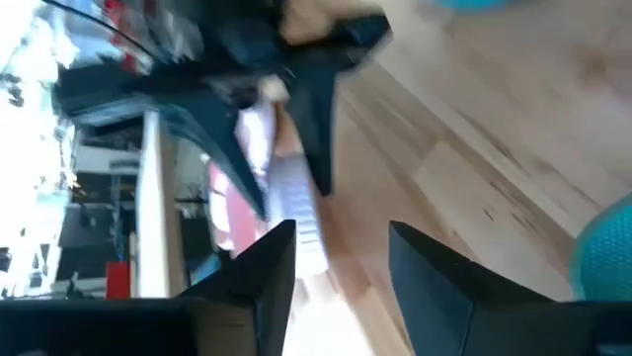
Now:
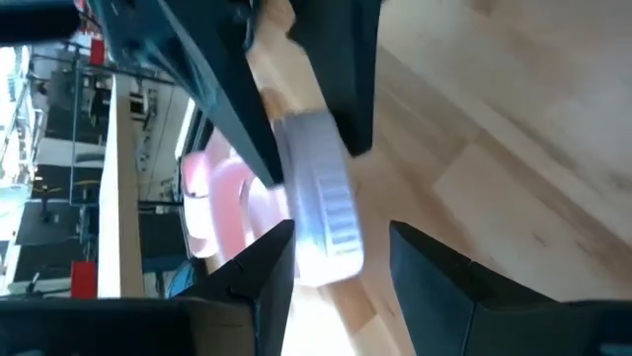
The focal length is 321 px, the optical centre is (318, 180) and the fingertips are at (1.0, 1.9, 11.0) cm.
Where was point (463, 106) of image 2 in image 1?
[435, 110]
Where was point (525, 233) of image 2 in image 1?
[479, 211]
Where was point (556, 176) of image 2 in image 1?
[500, 164]
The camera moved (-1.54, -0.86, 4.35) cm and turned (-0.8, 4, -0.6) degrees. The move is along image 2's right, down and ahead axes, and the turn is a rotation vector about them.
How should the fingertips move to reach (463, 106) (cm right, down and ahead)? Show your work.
Match in image 1: (435, 110)
Lens distortion: small
Corrected for the turn = (435, 110) rotated by (0.8, -4, 0.6) degrees = (411, 108)
Disparity in x = 411 - 463 = -52 px
Pixels from centre = 411 - 318 = 93 px
Depth = (focal length * move right - pixels from centre * move ahead) / disparity = (321 * (-1.54) - 93 * 4.35) / (-52) = (-494.34 - 404.55) / (-52) = -898.89 / (-52) = 17.3 cm
Right of the camera = (x - centre x) * depth / focal length = (463 - 318) * 17.3 / 321 = 7.8 cm
Down from the camera = (y - centre y) * depth / focal length = (106 - 180) * 17.3 / 321 = -4.0 cm
From the fingertips = (right, down, depth) - fingertips = (7.8, -4.0, 17.3) - (1.0, 1.9, 11.0) = (6.8, -5.9, 6.3) cm
Between the fingers? no
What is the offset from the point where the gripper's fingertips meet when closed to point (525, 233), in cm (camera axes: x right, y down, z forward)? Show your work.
Match in image 1: (479, 211)
Lens distortion: small
Corrected for the turn = (479, 211) rotated by (0.8, -4, 0.6) degrees = (451, 207)
Disparity in x = 451 - 525 = -74 px
Pixels from centre = 451 - 318 = 133 px
Depth = (focal length * move right - pixels from centre * move ahead) / disparity = (321 * (-1.54) - 133 * 4.35) / (-74) = (-494.34 - 578.55) / (-74) = -1072.89 / (-74) = 14.5 cm
Right of the camera = (x - centre x) * depth / focal length = (525 - 318) * 14.5 / 321 = 9.4 cm
Down from the camera = (y - centre y) * depth / focal length = (233 - 180) * 14.5 / 321 = 2.4 cm
From the fingertips = (right, down, depth) - fingertips = (9.4, 2.4, 14.5) - (1.0, 1.9, 11.0) = (8.4, 0.5, 3.5) cm
Between the fingers? no
